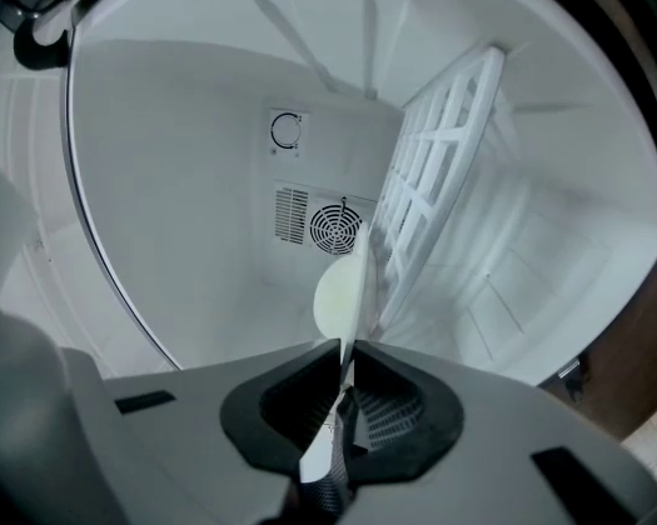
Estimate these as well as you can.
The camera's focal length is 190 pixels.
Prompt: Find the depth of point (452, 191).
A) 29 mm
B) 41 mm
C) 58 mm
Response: C

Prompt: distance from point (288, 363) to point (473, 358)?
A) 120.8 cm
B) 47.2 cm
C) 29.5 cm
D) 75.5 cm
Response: C

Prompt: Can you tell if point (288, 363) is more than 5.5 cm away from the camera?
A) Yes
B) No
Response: A

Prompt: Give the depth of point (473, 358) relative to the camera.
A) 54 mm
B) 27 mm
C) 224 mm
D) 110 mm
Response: C

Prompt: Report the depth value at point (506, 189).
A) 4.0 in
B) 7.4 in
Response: B

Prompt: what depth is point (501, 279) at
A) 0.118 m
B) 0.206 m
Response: B

